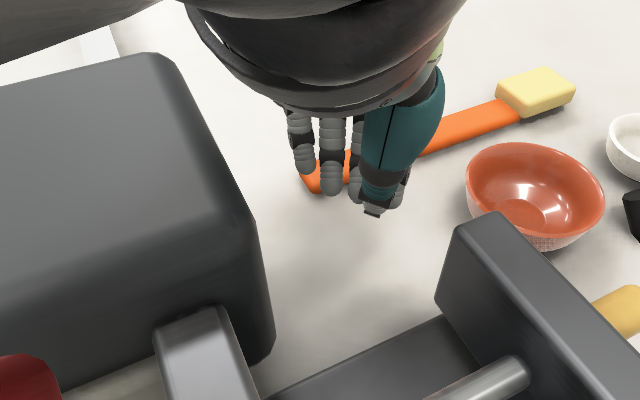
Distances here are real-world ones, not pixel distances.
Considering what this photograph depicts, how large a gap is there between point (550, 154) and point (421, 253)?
11.5 cm

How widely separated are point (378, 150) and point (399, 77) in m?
0.09

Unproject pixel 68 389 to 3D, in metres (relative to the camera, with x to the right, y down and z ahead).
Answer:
(-0.084, 0.063, 0.159)

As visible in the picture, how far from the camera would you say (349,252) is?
0.32 meters

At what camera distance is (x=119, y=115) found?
0.18m

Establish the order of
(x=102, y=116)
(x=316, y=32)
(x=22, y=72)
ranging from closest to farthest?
(x=316, y=32) → (x=102, y=116) → (x=22, y=72)

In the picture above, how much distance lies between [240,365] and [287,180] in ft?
0.77

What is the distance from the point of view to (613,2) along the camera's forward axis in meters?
0.56

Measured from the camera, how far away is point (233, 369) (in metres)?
0.14

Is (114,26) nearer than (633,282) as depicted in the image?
No

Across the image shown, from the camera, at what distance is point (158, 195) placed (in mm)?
155

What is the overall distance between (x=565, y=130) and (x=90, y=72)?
0.36 m

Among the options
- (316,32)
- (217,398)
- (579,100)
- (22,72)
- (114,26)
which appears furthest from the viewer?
(22,72)

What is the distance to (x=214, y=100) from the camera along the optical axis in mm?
443

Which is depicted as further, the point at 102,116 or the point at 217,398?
the point at 102,116

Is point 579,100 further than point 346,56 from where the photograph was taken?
Yes

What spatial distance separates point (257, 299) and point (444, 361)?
4.63 inches

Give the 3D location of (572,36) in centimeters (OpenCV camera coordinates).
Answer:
(26.9, -17.4, 50.8)

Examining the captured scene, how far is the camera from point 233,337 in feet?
0.50

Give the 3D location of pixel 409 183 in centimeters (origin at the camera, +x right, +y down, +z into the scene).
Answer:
(6.9, -1.3, 36.5)

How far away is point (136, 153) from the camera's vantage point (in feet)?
0.56

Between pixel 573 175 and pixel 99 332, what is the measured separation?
30.4 cm

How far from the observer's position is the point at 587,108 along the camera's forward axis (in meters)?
0.42
